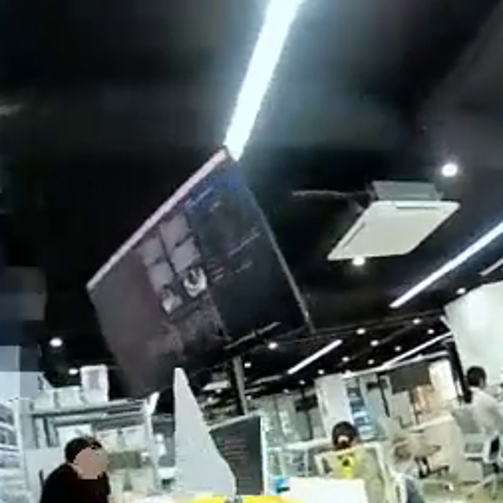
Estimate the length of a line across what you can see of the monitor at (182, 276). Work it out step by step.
Physical size ≈ 34.0 cm
Endpoints: (155, 213), (219, 358)
Size in the image = √((219 − 155)² + (358 − 213)²) = 158 px
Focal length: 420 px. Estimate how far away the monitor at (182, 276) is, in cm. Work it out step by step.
Distance = focal length × physical size ÷ size in the image = 420 × 34.0 ÷ 158 = 90.4 cm
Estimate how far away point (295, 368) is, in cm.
551.9
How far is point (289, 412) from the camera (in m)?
5.302
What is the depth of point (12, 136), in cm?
209.3
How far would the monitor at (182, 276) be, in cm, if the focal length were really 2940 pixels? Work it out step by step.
Distance = focal length × physical size ÷ size in the image = 2940 × 34.0 ÷ 158 = 632.7 cm
